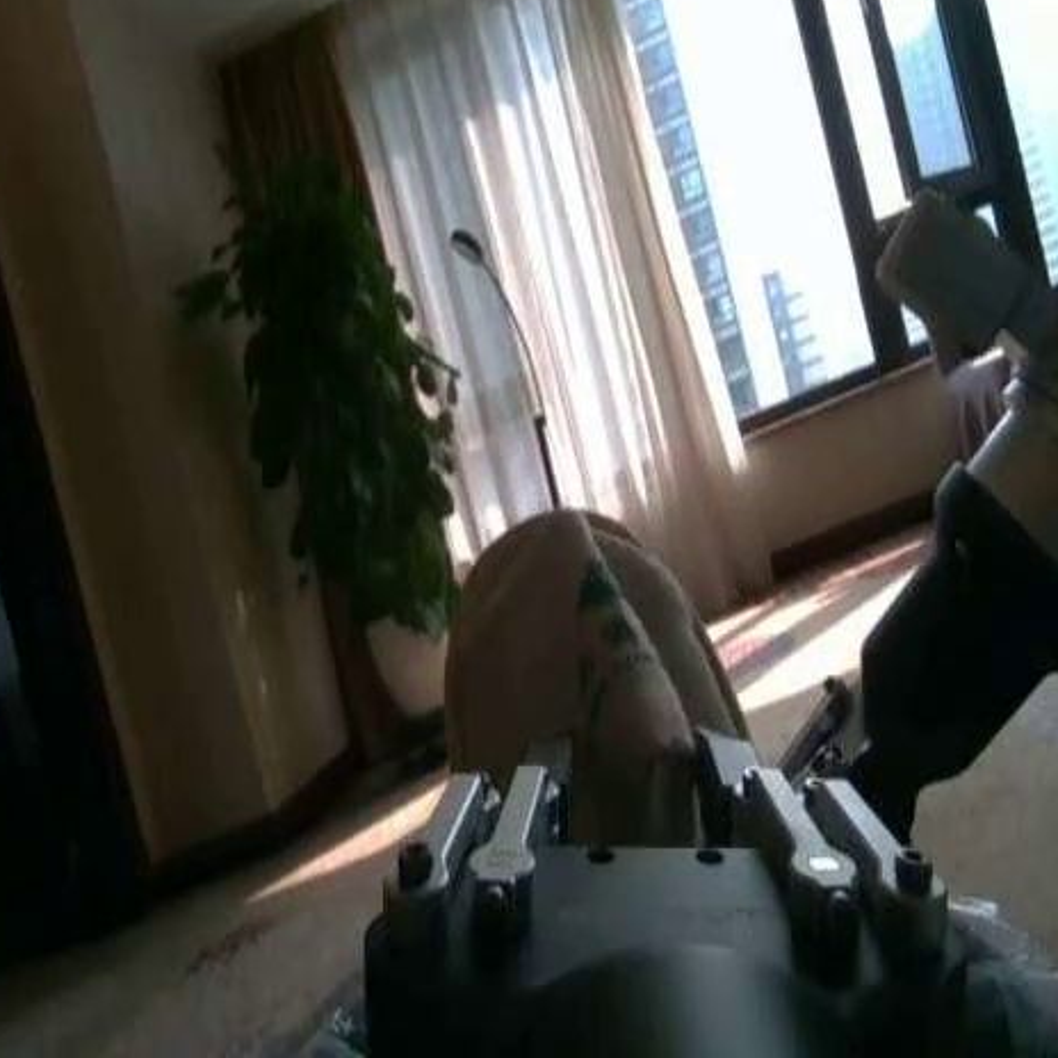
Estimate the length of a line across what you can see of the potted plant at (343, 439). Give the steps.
Real span ≈ 71.1 cm
Edge pixels: (260, 478), (457, 388)
Span in the image = √((457 - 260)² + (478 - 388)²) = 217 px
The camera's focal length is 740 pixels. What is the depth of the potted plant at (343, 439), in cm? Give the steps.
Distance = focal length · real span / span in the image = 740 · 71.1 / 217 = 242.5 cm
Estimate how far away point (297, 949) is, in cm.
152.0
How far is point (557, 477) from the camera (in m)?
3.094
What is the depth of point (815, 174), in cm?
323.5
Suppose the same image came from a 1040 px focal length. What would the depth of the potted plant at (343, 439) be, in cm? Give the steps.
Distance = focal length · real span / span in the image = 1040 · 71.1 / 217 = 340.8 cm
